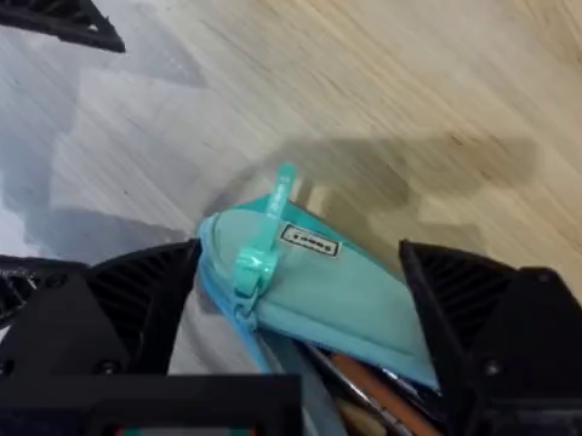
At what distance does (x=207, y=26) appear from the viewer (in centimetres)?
28.4

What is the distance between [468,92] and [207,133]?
0.546ft

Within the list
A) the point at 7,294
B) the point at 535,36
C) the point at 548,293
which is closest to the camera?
the point at 548,293

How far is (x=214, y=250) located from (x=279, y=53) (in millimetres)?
137

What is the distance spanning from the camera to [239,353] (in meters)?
0.299

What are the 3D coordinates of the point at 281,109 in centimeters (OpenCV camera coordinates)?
(-0.6, -7.0, 28.3)

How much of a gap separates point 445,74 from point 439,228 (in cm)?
9.6

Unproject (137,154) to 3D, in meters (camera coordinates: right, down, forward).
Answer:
(-0.102, -0.042, 0.295)

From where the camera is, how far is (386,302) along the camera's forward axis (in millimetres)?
216

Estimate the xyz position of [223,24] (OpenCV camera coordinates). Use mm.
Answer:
(-43, -124, 283)

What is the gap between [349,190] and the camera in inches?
11.16

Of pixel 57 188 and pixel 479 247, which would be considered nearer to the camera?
pixel 479 247

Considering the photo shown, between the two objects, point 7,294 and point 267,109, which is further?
point 267,109

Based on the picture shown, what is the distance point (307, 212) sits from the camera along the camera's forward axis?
28.6 centimetres

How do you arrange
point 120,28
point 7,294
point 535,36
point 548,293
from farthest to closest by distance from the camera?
point 120,28 → point 535,36 → point 7,294 → point 548,293

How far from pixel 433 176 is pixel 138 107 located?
0.643ft

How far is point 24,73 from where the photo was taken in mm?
298

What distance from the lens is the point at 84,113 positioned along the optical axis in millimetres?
296

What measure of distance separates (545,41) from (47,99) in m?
0.320

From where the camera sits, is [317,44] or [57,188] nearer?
[317,44]

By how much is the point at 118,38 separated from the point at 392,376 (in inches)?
8.60

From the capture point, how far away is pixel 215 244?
9.00 inches

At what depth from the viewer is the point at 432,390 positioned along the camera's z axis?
0.248 metres
